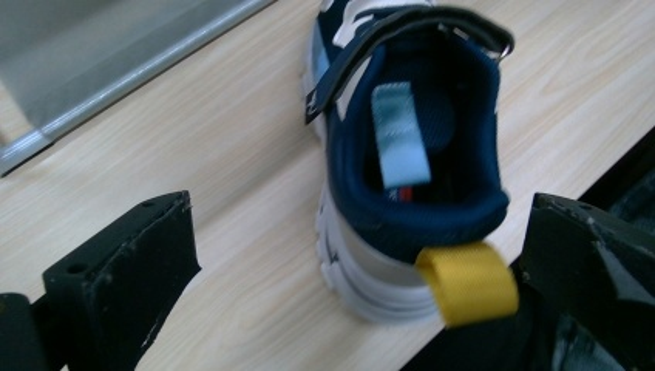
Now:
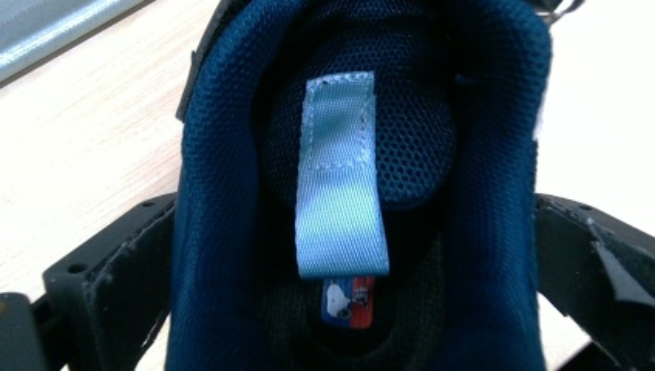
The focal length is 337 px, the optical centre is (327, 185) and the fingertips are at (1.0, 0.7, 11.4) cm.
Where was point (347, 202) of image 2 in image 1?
[407, 149]
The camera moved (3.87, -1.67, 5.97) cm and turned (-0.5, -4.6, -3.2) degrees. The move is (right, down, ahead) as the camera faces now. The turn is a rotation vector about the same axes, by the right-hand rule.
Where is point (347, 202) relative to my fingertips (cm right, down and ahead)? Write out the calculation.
Same point in image 1: (407, 149)
Lens distortion: small
With the camera's turn undone = (407, 149) rotated by (0.5, 4.6, 3.2) degrees = (438, 151)
Disparity in x = 438 − 347 = 91 px
Pixels from centre = 438 − 327 = 111 px
Depth = (focal length × move right − pixels from centre × move ahead) / disparity = (337 × 3.87 − 111 × 5.97) / 91 = (1304.19 − 662.67) / 91 = 641.52 / 91 = 7.0 cm
Right of the camera = (x − centre x) × depth / focal length = (347 − 327) × 7.0 / 337 = 0.4 cm
Down from the camera = (y − centre y) × depth / focal length = (202 − 185) × 7.0 / 337 = 0.4 cm
Offset = (right, down, depth) − fingertips = (0.4, 0.4, 7.0) − (1.0, 0.7, 11.4) = (-0.6, -0.3, -4.4) cm
Would the fingertips close on that exact spot? maybe
